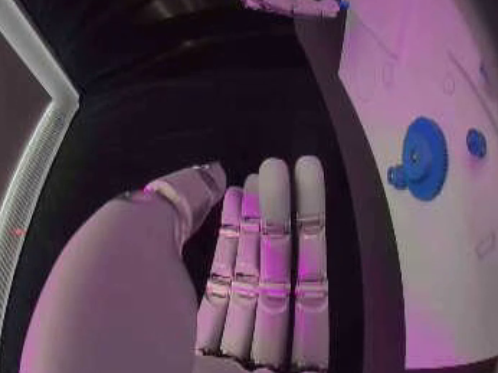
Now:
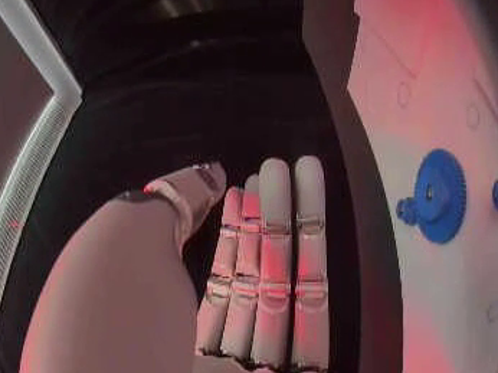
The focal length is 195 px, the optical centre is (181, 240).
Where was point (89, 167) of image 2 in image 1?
[90, 170]
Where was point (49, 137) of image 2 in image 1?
[48, 143]
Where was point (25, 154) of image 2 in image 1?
[25, 161]
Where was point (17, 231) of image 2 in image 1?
[20, 237]
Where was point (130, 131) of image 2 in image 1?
[129, 132]
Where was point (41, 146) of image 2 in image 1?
[40, 152]
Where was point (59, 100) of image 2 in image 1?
[57, 105]
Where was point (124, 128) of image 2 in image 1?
[123, 130]
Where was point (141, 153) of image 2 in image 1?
[141, 153]
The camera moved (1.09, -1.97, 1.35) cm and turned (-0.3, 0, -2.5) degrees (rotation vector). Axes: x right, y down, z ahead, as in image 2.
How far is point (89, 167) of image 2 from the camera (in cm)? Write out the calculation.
Match in image 1: (90, 170)
Lens distortion: too large to triangulate
Depth: about 96.9 cm
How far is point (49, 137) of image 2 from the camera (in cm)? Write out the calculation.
Match in image 1: (48, 143)
Lens distortion: too large to triangulate
Depth: about 115.3 cm
